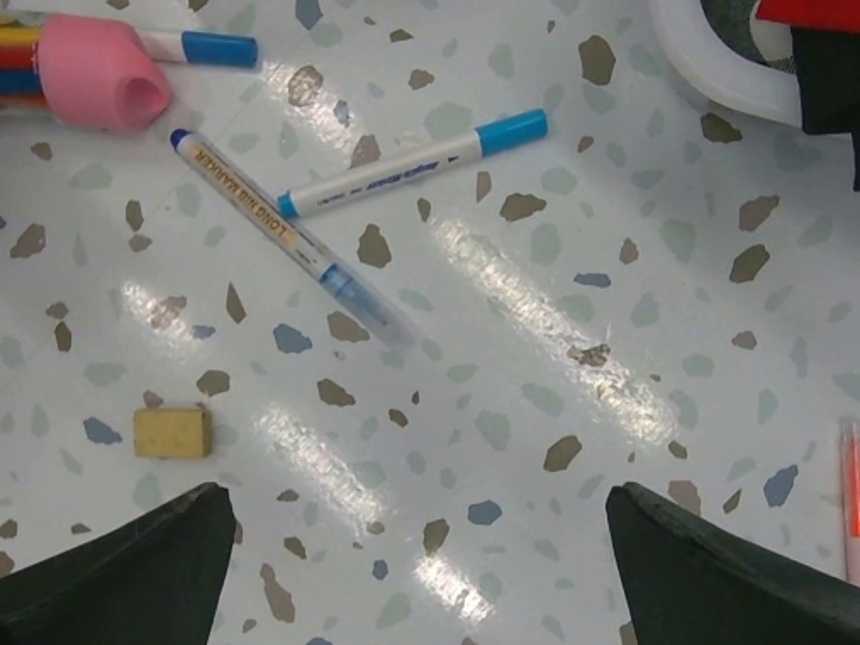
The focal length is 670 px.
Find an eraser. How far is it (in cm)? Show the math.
Pixel: (173, 431)
Opposite edges: (133, 432), (212, 432)
Apparent span = 212 - 133 = 79 px
True span ≈ 3.6 cm
Depth = focal length * true span / apparent span = 670 * 3.6 / 79 = 30.5 cm
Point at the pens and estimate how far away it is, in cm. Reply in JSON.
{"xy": [294, 228], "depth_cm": 29.6}
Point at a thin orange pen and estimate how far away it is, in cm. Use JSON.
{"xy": [854, 510], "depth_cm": 30.4}
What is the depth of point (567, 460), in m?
0.312
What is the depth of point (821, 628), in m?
0.071
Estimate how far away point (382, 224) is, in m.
0.303
